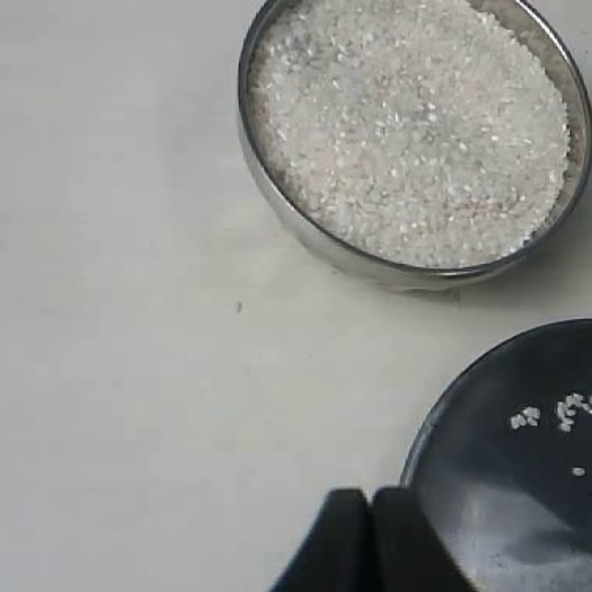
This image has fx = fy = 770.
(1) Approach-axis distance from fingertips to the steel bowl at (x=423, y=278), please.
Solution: The steel bowl at (x=423, y=278): 16.2 cm.
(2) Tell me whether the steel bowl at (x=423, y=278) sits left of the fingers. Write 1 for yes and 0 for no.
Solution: 0
